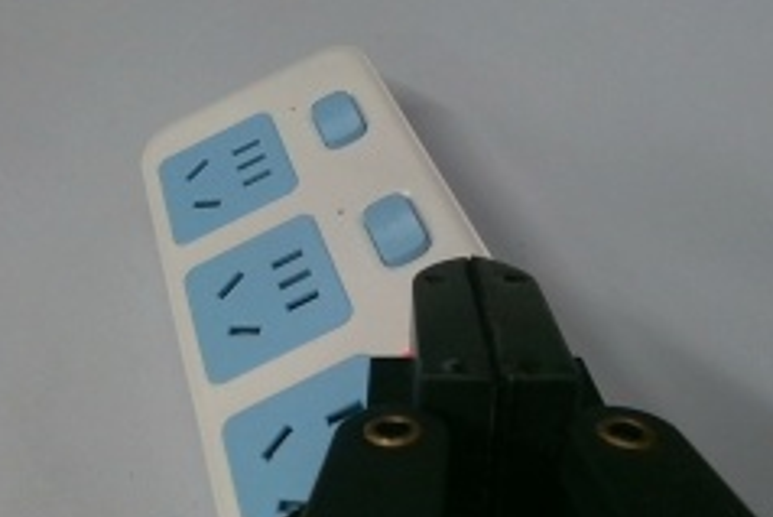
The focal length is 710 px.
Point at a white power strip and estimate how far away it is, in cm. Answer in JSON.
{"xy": [306, 209], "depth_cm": 17.1}
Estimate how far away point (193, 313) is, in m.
0.162
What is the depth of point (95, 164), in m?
0.250
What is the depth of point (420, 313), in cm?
9.0
